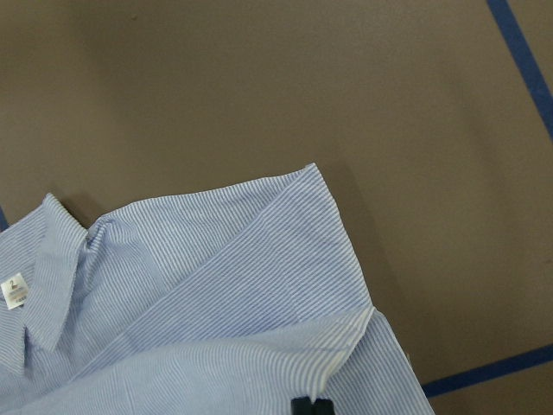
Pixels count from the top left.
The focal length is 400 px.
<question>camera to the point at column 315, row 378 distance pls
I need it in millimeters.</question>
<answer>~190 millimeters</answer>
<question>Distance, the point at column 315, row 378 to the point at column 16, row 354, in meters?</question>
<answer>~0.289 meters</answer>
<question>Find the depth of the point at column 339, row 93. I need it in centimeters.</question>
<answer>~26.2 centimeters</answer>
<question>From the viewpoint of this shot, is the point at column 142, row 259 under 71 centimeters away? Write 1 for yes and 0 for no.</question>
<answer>1</answer>
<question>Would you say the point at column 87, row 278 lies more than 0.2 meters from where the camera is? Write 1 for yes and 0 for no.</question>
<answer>1</answer>
